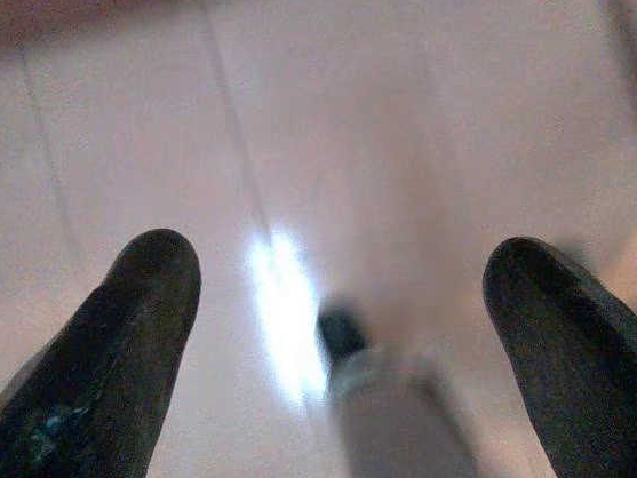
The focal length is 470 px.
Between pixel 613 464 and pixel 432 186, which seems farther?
pixel 432 186

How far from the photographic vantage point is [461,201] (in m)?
0.679

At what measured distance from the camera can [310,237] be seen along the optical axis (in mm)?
686

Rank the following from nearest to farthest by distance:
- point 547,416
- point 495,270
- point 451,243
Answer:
1. point 547,416
2. point 495,270
3. point 451,243

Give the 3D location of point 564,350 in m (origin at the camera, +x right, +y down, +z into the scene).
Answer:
(0.040, 0.018, 0.074)

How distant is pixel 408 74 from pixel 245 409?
0.556 metres

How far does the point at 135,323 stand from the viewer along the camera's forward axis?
0.068 metres

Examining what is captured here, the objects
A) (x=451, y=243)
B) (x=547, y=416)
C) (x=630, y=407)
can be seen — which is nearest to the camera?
(x=630, y=407)

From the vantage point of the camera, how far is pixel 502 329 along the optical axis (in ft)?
0.320

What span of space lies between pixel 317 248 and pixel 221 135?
0.225 metres

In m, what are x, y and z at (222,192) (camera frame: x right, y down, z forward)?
(-0.145, -0.069, 0.693)

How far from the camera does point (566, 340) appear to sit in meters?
0.073

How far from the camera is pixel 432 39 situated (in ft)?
2.268

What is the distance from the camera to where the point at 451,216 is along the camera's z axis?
678 mm

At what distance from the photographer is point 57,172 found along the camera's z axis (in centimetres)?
70.5

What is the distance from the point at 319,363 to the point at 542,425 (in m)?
0.618

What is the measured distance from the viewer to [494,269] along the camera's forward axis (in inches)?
3.98

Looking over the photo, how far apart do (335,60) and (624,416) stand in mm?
699

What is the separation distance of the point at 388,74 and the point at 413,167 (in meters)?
0.145

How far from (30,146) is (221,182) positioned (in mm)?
311

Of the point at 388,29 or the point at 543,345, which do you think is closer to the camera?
the point at 543,345

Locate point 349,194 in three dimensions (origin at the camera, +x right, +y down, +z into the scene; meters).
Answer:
(0.046, -0.065, 0.685)

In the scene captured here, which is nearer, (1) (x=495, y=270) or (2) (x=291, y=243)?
(1) (x=495, y=270)
